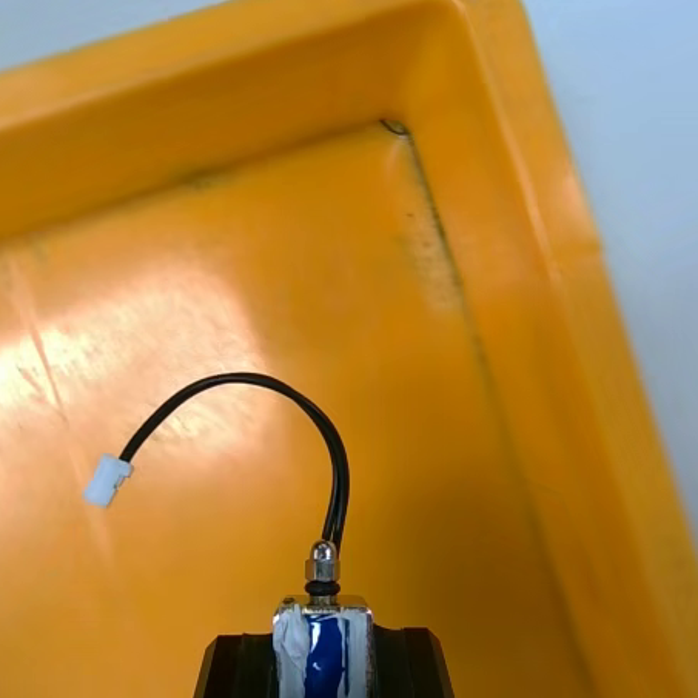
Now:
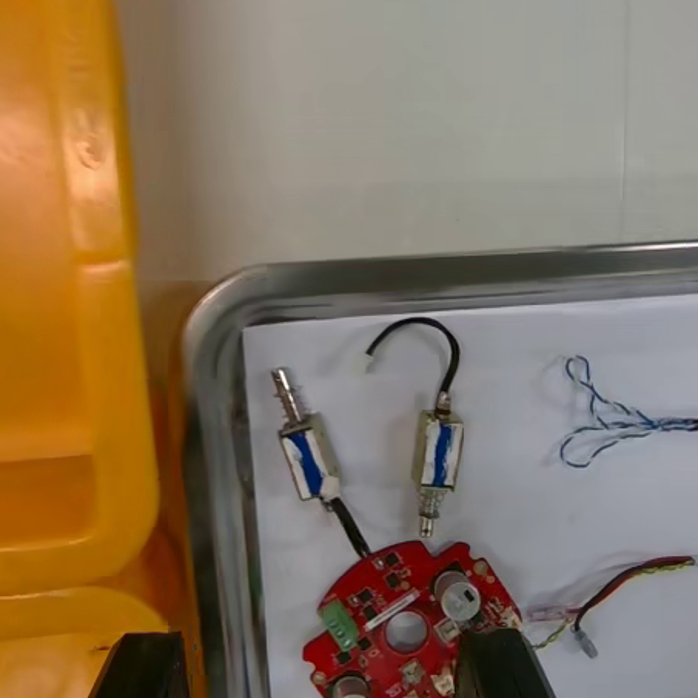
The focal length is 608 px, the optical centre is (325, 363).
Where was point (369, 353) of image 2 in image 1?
out of view
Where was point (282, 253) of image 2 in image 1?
out of view
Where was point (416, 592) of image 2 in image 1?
out of view
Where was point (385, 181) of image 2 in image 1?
out of view
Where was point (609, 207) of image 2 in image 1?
out of view
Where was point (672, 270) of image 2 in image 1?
out of view
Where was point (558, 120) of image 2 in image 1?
out of view
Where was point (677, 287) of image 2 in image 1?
out of view
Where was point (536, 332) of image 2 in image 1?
out of view
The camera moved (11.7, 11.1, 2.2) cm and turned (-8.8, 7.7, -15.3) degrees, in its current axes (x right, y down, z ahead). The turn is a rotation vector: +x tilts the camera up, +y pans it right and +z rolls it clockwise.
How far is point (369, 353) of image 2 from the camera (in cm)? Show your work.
Same point in image 1: out of view, so can't triangulate
Depth by eye: about 24.5 cm
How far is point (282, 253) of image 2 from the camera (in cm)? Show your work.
Same point in image 1: out of view, so can't triangulate
Depth by eye: about 23.5 cm
